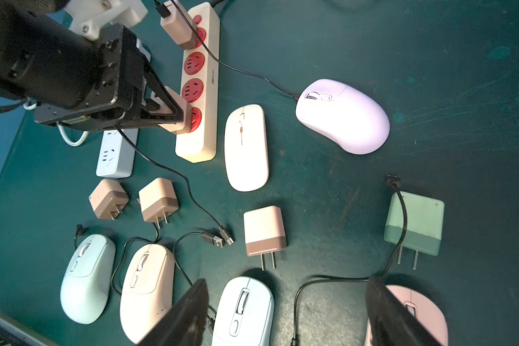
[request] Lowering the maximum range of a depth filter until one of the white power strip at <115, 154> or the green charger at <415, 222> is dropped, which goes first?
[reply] The white power strip
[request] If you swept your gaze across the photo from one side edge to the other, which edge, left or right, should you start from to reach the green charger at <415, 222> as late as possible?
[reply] Left
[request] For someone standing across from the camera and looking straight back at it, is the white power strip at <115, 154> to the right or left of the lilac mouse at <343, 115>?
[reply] Right
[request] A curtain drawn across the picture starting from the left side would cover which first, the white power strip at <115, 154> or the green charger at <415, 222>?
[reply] The white power strip
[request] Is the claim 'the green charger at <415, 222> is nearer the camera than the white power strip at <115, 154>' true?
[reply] Yes
